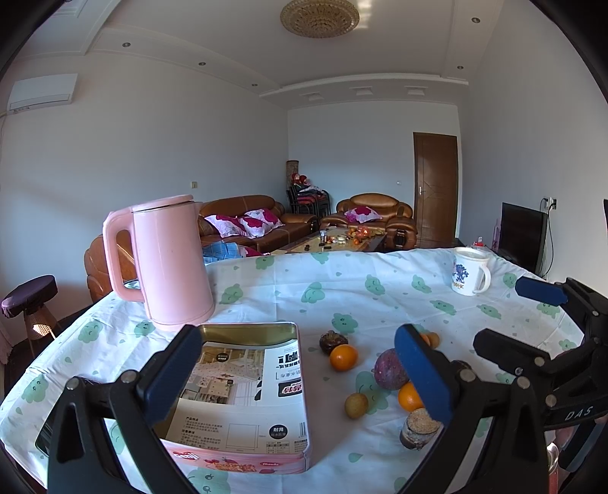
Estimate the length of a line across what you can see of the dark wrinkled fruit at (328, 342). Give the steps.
Actual size: about 3.6 cm
Opposite edges: (320, 347), (342, 335)
Size in pixels = sqrt((342 - 320)^2 + (347 - 335)^2) = 25 px
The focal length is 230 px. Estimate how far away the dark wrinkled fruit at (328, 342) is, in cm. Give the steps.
Distance from the camera = focal length * actual size / size in pixels = 230 * 3.6 / 25 = 33.1 cm
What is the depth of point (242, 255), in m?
1.69
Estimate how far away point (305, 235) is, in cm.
343.1
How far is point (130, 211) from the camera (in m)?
0.30
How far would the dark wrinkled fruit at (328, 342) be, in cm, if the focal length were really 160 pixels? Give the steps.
Distance from the camera = focal length * actual size / size in pixels = 160 * 3.6 / 25 = 23.0 cm
